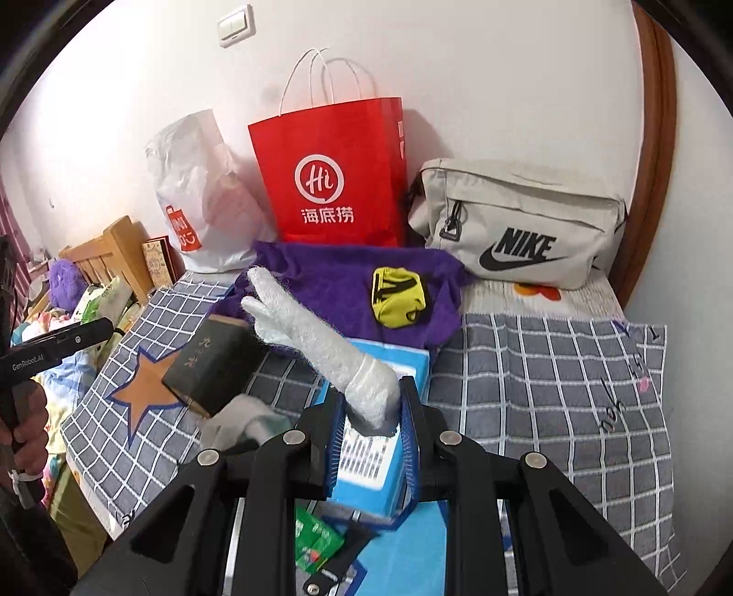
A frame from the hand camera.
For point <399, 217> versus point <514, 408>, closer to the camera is point <514, 408>.
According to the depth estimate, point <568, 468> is 200 millimeters from the camera.
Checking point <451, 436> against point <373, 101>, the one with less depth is point <451, 436>.
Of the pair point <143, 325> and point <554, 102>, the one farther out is point <143, 325>.
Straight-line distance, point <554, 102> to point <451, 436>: 542 millimeters.
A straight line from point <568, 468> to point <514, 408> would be 93 millimeters long.
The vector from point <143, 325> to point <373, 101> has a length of 581 millimeters.
